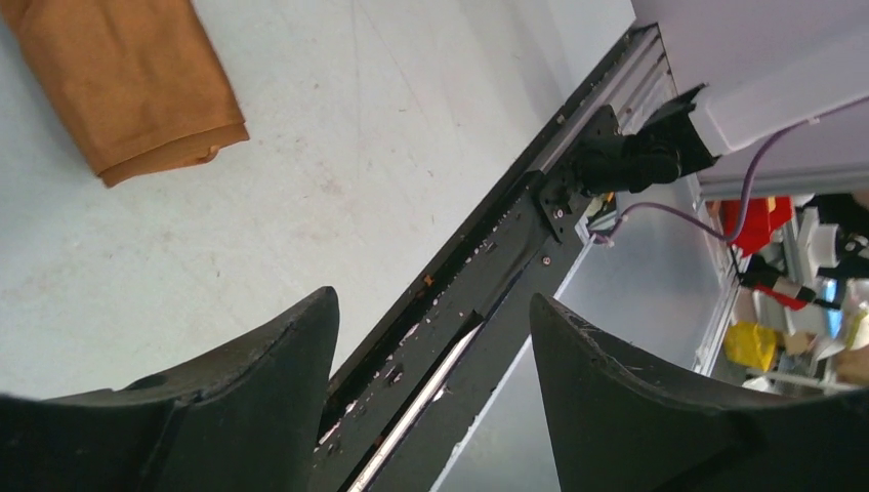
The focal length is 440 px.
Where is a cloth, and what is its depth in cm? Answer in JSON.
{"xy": [119, 53], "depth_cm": 22.6}
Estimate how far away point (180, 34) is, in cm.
24.7
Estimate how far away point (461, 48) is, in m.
0.409
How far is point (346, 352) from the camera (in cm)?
33.5
